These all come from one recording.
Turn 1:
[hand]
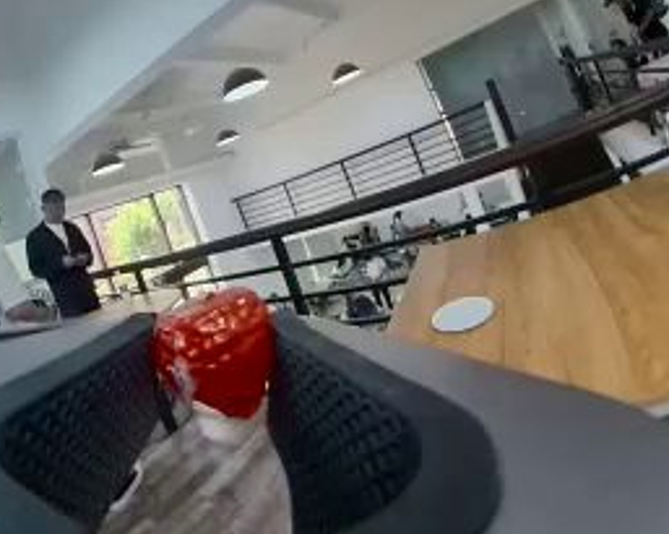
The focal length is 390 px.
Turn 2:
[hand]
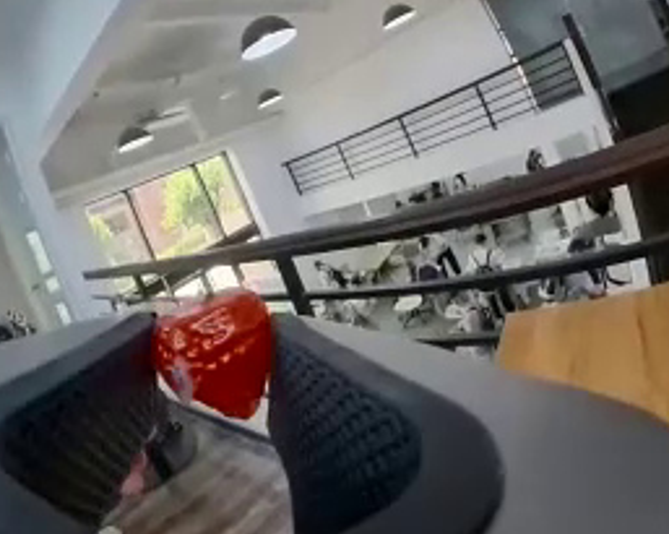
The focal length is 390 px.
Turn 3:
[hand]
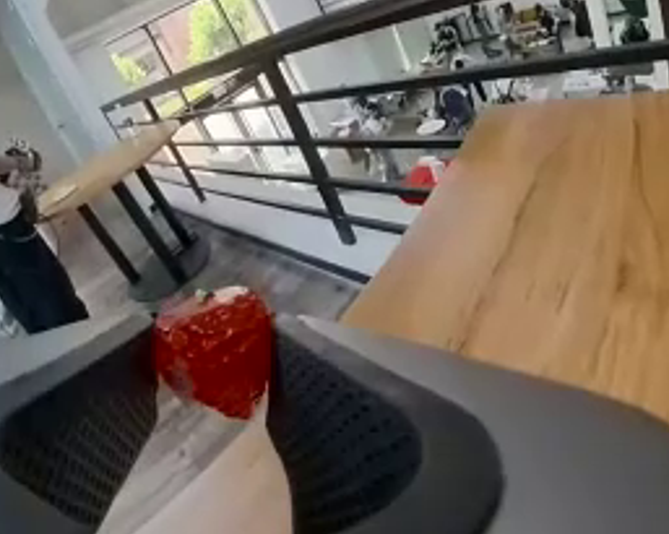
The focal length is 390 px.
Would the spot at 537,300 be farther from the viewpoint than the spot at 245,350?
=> Yes
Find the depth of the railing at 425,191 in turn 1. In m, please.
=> 1.6 m
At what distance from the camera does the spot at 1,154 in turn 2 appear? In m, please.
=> 2.1 m
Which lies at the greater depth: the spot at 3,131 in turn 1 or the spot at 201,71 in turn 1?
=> The spot at 201,71 in turn 1
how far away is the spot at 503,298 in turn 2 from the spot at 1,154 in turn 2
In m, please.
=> 5.7 m
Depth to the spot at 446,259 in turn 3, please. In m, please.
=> 0.5 m
